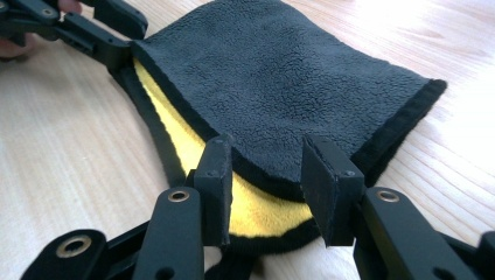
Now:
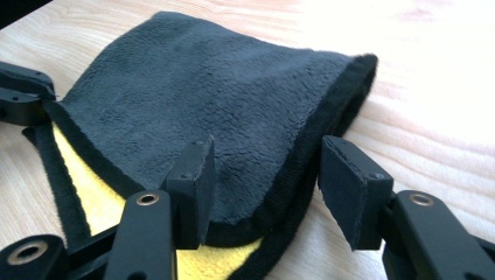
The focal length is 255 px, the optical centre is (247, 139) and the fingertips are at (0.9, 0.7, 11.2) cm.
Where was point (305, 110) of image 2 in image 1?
[384, 112]
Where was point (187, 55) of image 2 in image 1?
[275, 36]
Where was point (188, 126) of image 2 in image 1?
[271, 99]
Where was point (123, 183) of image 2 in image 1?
[209, 134]
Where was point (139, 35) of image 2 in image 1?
[232, 5]
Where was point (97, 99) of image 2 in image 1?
[179, 51]
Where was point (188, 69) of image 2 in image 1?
[278, 49]
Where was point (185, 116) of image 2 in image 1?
[268, 89]
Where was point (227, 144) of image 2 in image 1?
[308, 123]
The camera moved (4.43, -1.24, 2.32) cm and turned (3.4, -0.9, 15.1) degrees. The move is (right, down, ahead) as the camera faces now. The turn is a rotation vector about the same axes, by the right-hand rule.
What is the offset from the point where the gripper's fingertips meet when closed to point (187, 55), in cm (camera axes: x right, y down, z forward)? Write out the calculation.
Match in image 1: (275, 36)
Lens distortion: small
Corrected for the turn = (275, 36) rotated by (-3.4, 0.9, -15.1) degrees = (253, 49)
Disparity in x = 253 - 187 = 66 px
Pixels from centre = 253 - 247 = 6 px
Depth = (focal length * move right - pixels from centre * move ahead) / disparity = (255 * 4.43 - 6 * 2.32) / 66 = (1129.65 - 13.92) / 66 = 1115.73 / 66 = 16.9 cm
Right of the camera = (x - centre x) * depth / focal length = (187 - 247) * 16.9 / 255 = -4.0 cm
Down from the camera = (y - centre y) * depth / focal length = (55 - 139) * 16.9 / 255 = -5.6 cm
Offset = (right, down, depth) - fingertips = (-4.0, -5.6, 16.9) - (0.9, 0.7, 11.2) = (-4.9, -6.3, 5.7) cm
Would the fingertips close on that exact spot? no
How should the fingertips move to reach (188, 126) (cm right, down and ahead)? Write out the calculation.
Match in image 1: (271, 99)
Lens distortion: small
Corrected for the turn = (271, 99) rotated by (-3.4, 0.9, -15.1) degrees = (266, 109)
Disparity in x = 266 - 188 = 78 px
Pixels from centre = 266 - 247 = 19 px
Depth = (focal length * move right - pixels from centre * move ahead) / disparity = (255 * 4.43 - 19 * 2.32) / 78 = (1129.65 - 44.08) / 78 = 1085.57 / 78 = 13.9 cm
Right of the camera = (x - centre x) * depth / focal length = (188 - 247) * 13.9 / 255 = -3.2 cm
Down from the camera = (y - centre y) * depth / focal length = (126 - 139) * 13.9 / 255 = -0.7 cm
Offset = (right, down, depth) - fingertips = (-3.2, -0.7, 13.9) - (0.9, 0.7, 11.2) = (-4.1, -1.4, 2.7) cm
Would the fingertips close on that exact spot? no
